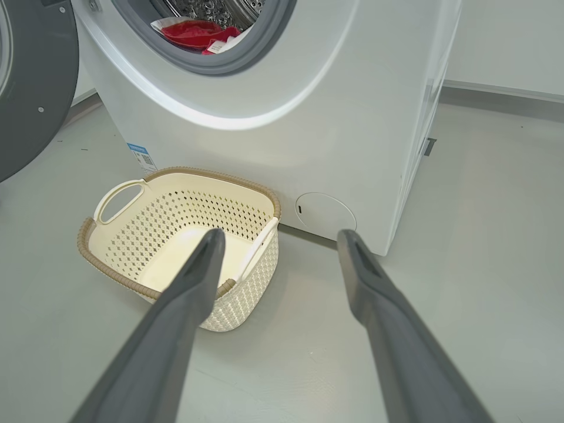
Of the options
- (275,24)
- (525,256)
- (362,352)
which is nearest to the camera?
(275,24)

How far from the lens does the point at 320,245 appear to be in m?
0.572

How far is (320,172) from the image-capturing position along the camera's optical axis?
1.453 feet

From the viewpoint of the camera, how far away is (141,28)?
439 mm

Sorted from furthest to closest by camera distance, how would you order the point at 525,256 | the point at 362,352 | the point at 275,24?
the point at 525,256 > the point at 362,352 > the point at 275,24

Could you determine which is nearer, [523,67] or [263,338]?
[263,338]

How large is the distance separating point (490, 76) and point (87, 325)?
1.074m

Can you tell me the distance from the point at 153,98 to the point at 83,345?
17.03 inches

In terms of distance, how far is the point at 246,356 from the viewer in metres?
0.426

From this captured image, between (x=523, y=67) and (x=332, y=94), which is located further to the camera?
(x=523, y=67)

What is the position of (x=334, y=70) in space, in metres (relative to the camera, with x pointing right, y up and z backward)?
(0.057, 0.156, -0.338)

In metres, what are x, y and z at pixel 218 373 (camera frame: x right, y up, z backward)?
(-0.095, -0.239, -0.410)

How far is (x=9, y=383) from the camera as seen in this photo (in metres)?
0.412

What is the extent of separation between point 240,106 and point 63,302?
488 millimetres

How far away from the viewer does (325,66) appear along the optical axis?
34.5 centimetres

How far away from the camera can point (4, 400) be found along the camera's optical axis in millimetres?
392

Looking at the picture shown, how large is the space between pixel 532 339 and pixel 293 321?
351mm

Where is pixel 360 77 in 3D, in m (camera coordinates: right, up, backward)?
(0.084, 0.145, -0.330)

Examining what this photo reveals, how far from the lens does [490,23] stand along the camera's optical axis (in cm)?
71.2

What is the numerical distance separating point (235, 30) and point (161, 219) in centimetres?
34.9

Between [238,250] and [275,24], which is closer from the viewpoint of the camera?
[275,24]

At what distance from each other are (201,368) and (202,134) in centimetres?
37.7

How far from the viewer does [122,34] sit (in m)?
0.462
